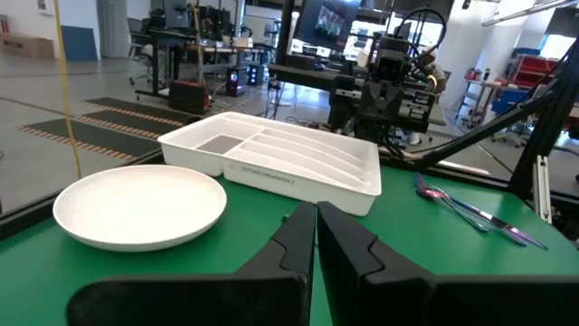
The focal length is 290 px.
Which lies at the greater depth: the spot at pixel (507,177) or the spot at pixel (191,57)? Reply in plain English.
Of the spot at pixel (507,177) and the spot at pixel (191,57), the one sitting further away is the spot at pixel (191,57).
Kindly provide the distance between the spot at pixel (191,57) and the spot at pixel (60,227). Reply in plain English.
The Euclidean distance from the spot at pixel (191,57) to the spot at pixel (60,227) measures 480.5cm.
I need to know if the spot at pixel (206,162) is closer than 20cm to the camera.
No.
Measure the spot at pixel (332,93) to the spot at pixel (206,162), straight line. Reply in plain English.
The real-world distance between the spot at pixel (332,93) and the spot at pixel (206,162) is approximately 27.1cm.
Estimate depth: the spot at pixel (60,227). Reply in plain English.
From the look of it, the spot at pixel (60,227) is 33.6cm from the camera.
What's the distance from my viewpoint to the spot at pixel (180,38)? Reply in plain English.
Along the camera's viewing axis, the spot at pixel (180,38) is 412.2cm out.
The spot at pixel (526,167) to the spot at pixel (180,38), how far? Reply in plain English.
Straight-line distance, the spot at pixel (526,167) to the spot at pixel (180,38): 444.2cm.
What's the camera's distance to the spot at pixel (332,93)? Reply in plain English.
The picture puts the spot at pixel (332,93) at a depth of 57.1cm.
